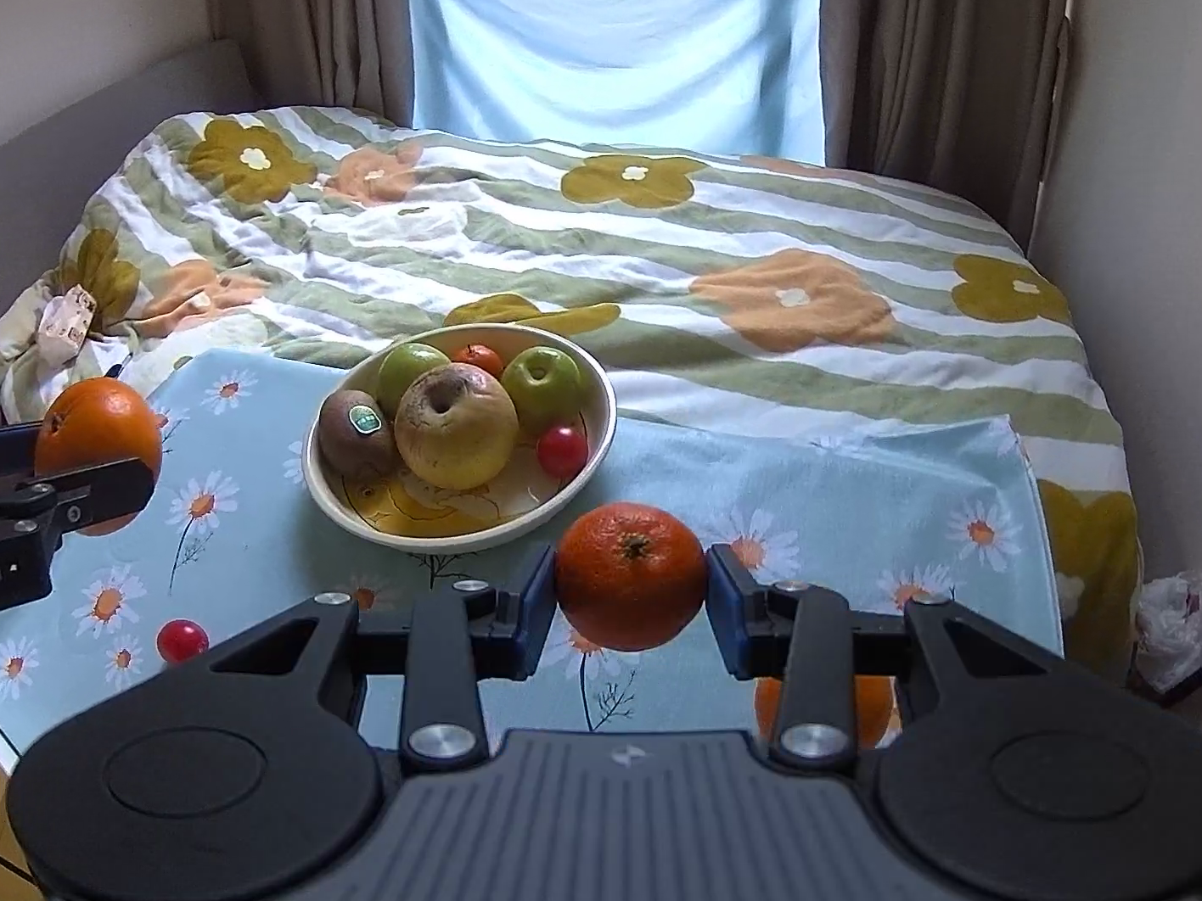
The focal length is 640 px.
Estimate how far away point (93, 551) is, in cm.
32.3
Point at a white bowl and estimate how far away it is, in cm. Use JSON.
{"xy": [592, 430], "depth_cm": 38.1}
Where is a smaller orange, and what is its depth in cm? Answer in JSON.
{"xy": [631, 591], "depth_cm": 12.4}
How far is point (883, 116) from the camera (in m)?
1.247
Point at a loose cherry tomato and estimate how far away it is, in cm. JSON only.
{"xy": [182, 640], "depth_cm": 26.3}
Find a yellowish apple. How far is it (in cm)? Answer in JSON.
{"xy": [457, 439], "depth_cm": 32.7}
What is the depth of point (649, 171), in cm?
114.0
